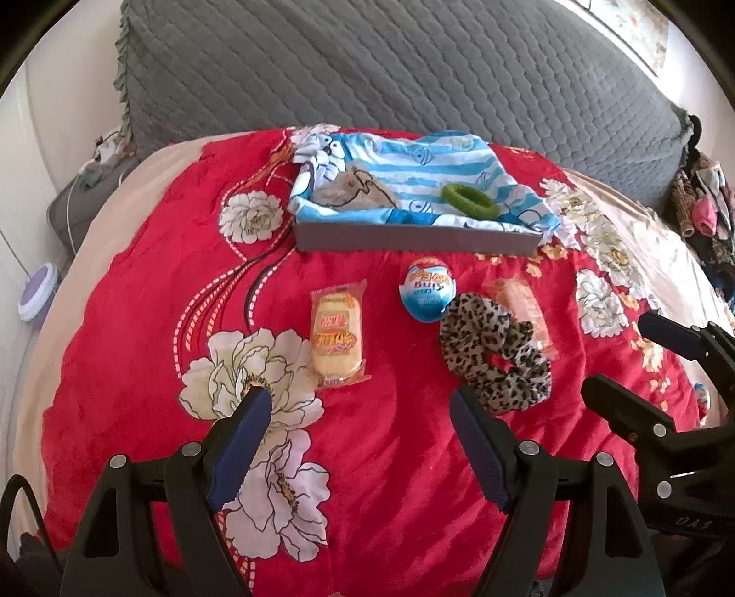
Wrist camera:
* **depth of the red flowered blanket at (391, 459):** 18.6 cm
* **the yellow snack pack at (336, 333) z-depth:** 22.1 cm
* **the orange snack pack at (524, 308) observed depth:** 23.8 cm
